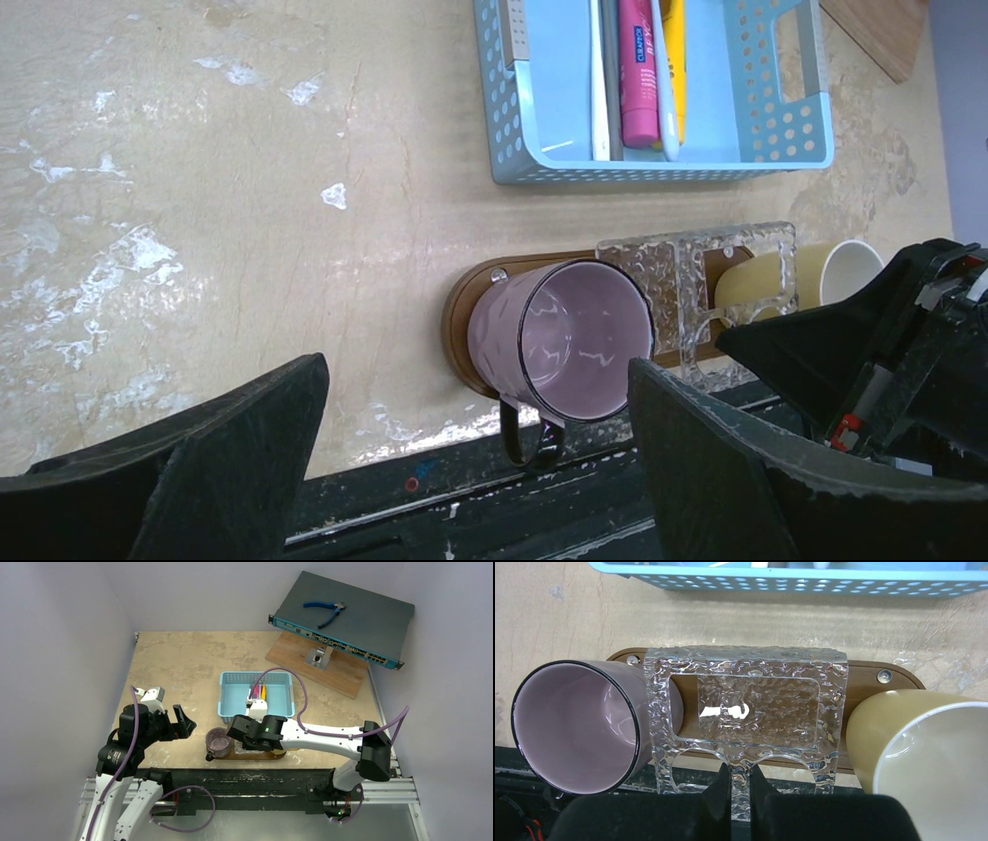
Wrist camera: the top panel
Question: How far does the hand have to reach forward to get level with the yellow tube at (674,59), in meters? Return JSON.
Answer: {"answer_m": 0.334}

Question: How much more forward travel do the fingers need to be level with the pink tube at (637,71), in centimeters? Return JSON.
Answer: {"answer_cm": 31.9}

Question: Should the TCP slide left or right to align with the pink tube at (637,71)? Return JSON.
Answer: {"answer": "right"}

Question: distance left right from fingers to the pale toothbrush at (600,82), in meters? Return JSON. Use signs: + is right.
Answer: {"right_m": 0.089}

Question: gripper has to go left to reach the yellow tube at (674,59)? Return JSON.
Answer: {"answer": false}

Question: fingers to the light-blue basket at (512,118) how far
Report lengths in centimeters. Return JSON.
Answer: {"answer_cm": 22.0}

